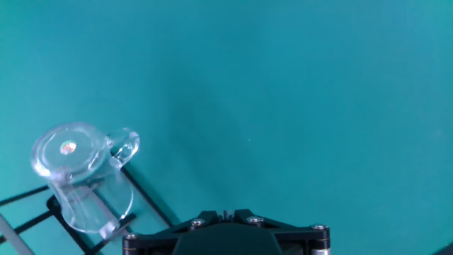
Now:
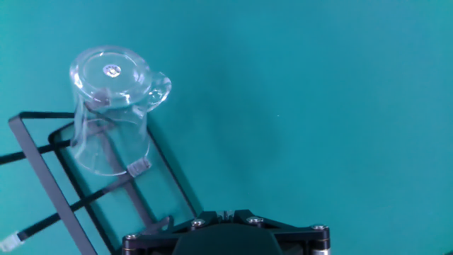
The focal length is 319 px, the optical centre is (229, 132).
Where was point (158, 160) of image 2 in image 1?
[144, 204]
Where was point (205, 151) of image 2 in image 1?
[185, 182]
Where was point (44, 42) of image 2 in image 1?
[3, 132]
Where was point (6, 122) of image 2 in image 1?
out of view
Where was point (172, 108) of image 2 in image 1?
[142, 153]
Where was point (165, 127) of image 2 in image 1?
[141, 172]
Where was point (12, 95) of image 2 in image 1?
out of view
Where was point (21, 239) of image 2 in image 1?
out of view
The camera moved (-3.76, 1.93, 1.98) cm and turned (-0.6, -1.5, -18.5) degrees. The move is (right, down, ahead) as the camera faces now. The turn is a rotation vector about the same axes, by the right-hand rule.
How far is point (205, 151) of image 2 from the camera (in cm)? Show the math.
Match in image 1: (185, 182)
Lens distortion: small
Without the rotation = (185, 182) rotated by (0.6, 1.5, 18.5) degrees = (180, 163)
Disparity in x = 180 − 205 = -25 px
Pixels from centre = 180 − 229 = -49 px
Depth = (focal length × move right − pixels from centre × move ahead) / disparity = (319 × (-3.76) − (-49) × 1.98) / (-25) = (-1199.44 − (-97.02)) / (-25) = -1102.42 / (-25) = 44.1 cm
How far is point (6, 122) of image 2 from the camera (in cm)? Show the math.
Match in image 1: out of view, so can't triangulate
Estimated depth ≈ 44.7 cm
